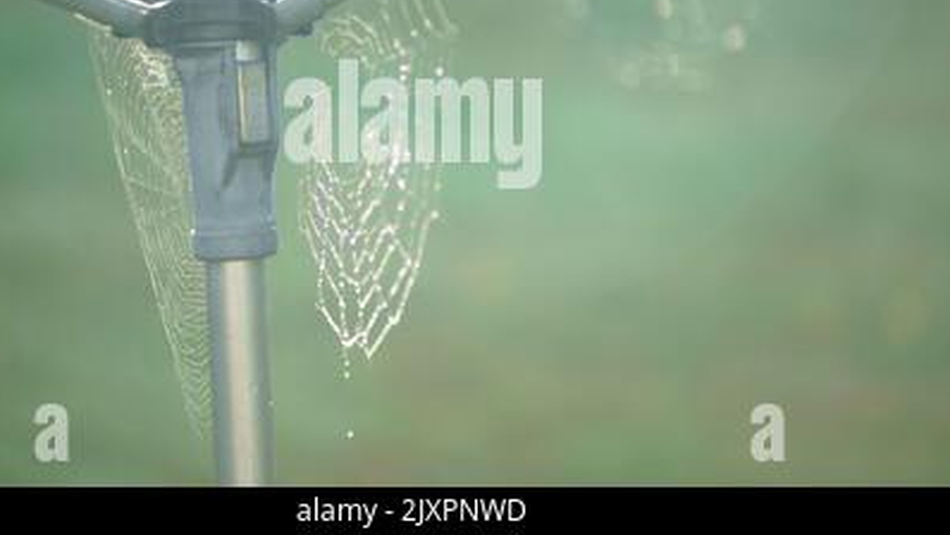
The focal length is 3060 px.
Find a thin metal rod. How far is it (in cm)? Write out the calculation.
Location: (239, 373)
Endpoints: (235, 263), (244, 486)
Span in pixels = sqrt((244 - 235)^2 + (486 - 263)^2) = 223 px
True span ≈ 18.0 cm
Depth = focal length * true span / span in pixels = 3060 * 18.0 / 223 = 247.0 cm
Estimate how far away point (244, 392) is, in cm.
248.0
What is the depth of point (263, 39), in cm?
243.9
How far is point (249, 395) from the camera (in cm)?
248.2
